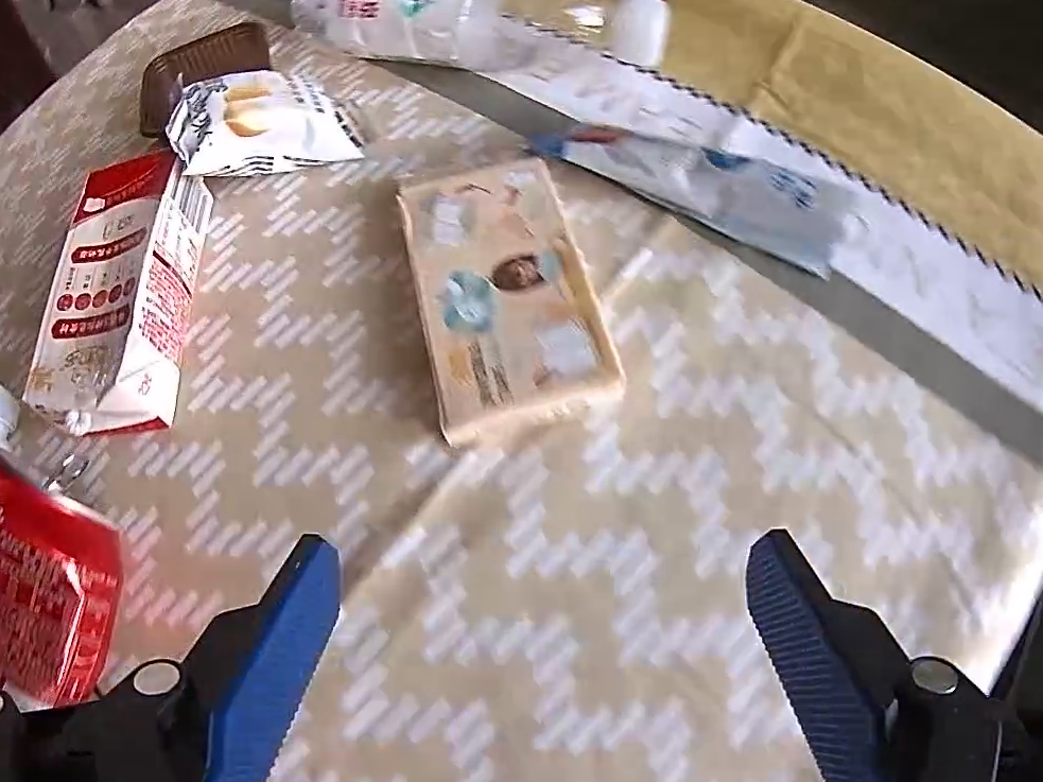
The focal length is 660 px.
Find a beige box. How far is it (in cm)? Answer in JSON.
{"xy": [508, 296], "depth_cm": 21.5}
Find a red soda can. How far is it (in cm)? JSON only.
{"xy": [0, 613], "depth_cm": 13.6}
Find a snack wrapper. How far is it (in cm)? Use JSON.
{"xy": [256, 121], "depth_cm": 23.2}
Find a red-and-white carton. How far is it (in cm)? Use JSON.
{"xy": [128, 296], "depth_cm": 19.9}
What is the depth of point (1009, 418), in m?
0.194
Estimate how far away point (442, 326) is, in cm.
21.1
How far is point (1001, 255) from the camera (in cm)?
21.9
